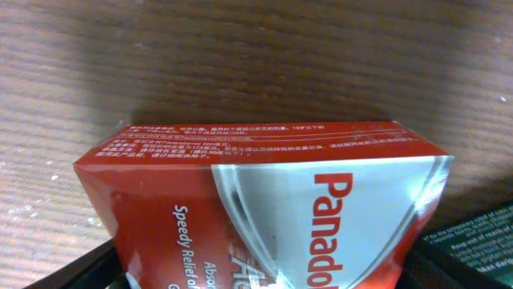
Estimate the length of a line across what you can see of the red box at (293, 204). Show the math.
True span ≈ 8.3 cm
Opposite edges: (95, 206), (436, 204)
Span in the image = √((436 − 95)² + (206 − 204)²) = 341 px
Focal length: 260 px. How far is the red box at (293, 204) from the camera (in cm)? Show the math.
Distance = focal length × true span / span in the image = 260 × 8.3 / 341 = 6.3 cm
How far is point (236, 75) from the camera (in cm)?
8.0
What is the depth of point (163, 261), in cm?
6.6
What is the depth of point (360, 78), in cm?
8.0
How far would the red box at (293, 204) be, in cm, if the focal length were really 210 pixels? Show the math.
Distance = focal length × true span / span in the image = 210 × 8.3 / 341 = 5.1 cm
